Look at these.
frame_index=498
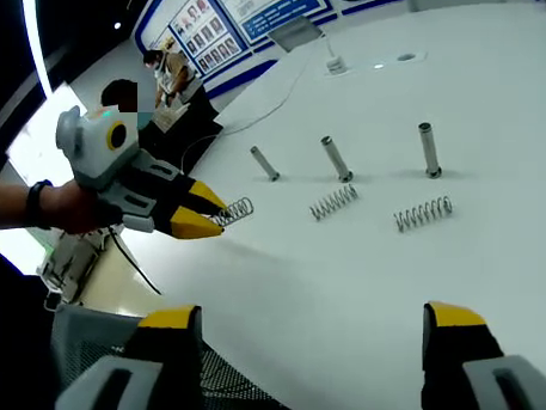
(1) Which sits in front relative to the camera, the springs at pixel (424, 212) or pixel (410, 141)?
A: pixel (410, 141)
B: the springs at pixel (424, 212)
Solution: B
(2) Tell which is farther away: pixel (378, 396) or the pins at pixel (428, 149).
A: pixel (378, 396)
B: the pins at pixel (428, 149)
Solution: B
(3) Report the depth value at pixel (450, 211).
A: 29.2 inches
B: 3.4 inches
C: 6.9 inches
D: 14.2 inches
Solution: C
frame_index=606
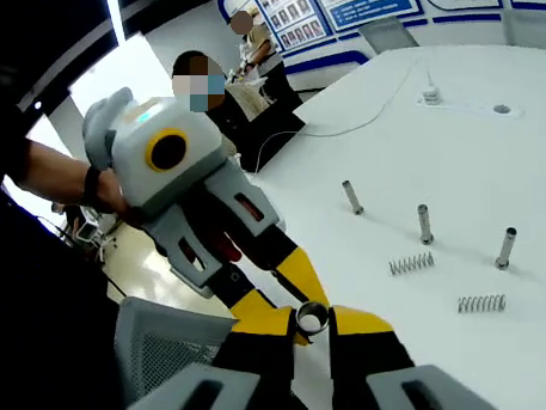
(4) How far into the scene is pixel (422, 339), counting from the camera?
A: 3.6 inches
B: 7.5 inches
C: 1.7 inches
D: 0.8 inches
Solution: B
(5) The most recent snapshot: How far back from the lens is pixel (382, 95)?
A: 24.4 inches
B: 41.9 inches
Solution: A
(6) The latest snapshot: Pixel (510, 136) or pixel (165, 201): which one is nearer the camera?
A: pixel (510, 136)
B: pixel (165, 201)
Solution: B
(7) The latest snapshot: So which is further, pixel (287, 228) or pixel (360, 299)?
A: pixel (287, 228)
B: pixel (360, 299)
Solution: A
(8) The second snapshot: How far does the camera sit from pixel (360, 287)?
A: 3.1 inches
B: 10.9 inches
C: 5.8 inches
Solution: B
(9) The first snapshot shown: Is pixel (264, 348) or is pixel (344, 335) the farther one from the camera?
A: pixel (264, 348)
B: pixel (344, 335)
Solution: A
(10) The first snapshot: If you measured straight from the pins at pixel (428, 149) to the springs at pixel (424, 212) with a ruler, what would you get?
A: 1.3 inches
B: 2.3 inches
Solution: B
